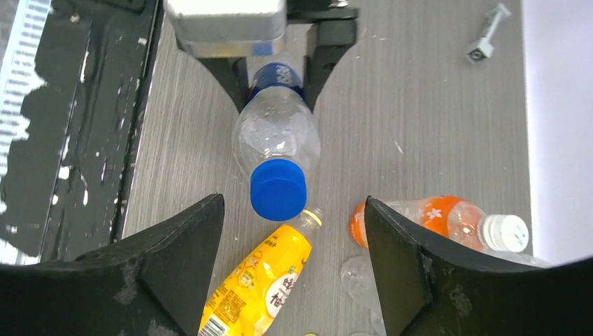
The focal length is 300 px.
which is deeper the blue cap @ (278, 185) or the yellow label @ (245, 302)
The yellow label lies farther out.
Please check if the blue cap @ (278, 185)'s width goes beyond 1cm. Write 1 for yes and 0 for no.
1
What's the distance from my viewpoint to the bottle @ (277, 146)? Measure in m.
About 0.183m.
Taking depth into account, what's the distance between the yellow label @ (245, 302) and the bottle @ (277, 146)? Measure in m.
It's about 0.210m.
